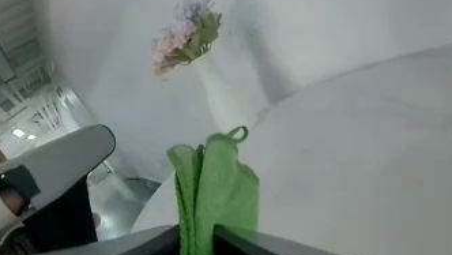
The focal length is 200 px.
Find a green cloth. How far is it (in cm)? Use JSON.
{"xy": [215, 188], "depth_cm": 10.6}
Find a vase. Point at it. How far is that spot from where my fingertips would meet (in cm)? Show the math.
Where the fingertips would meet: pixel (187, 223), depth ~ 10.7 cm
Vase: pixel (228, 113), depth ~ 46.2 cm
Forward = object depth - fingertip depth = 46.2 - 10.7 = 35.5 cm
Right of the fingertips ~ 7.0 cm
Down from the fingertips ~ -8.2 cm
Total distance = sqrt(forward**2 + right**2 + down**2) = sqrt(35.5**2 + 7.0**2 + (-8.2)**2) = 37.1 cm
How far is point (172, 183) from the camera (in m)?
0.488
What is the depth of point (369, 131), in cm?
24.5
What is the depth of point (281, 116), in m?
0.439
